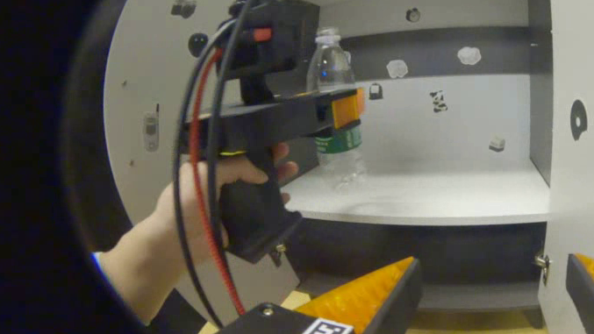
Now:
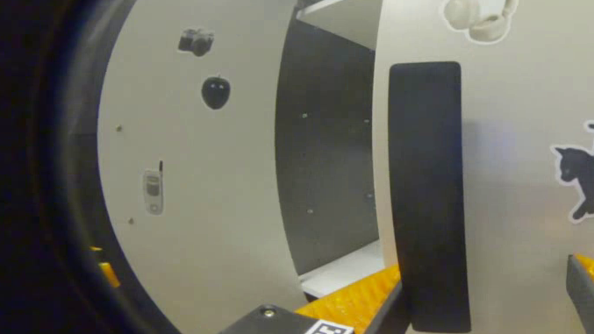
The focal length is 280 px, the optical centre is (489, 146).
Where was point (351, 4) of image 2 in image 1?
out of view
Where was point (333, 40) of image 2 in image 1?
out of view
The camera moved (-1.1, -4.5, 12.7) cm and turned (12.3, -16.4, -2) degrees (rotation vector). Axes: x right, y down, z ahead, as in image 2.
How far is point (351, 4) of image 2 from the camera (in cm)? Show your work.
Match in image 1: out of view, so can't triangulate
Estimated depth: about 30.1 cm
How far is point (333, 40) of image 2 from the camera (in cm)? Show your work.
Match in image 1: out of view, so can't triangulate
Estimated depth: about 38.5 cm
